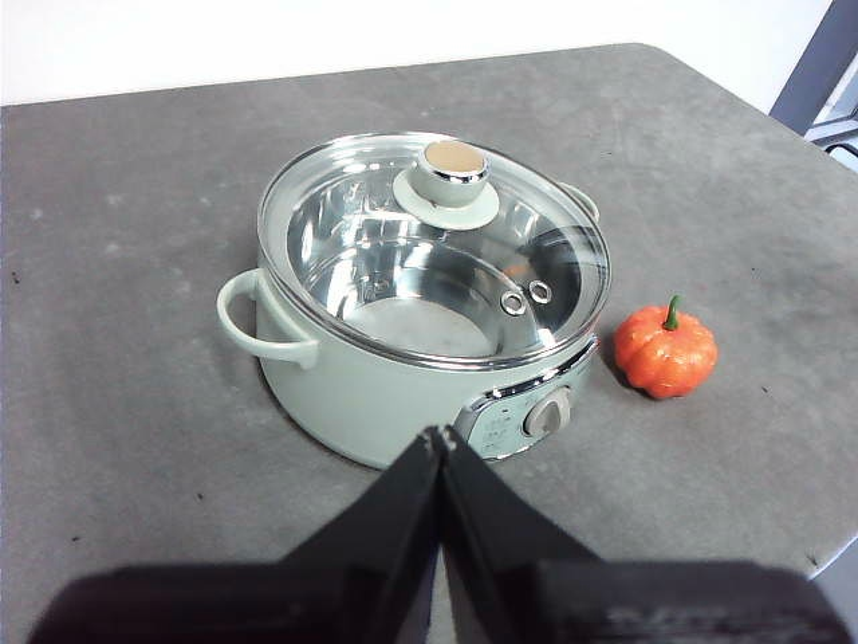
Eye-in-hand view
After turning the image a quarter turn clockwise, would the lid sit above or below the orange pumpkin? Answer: above
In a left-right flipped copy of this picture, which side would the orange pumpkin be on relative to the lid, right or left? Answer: left
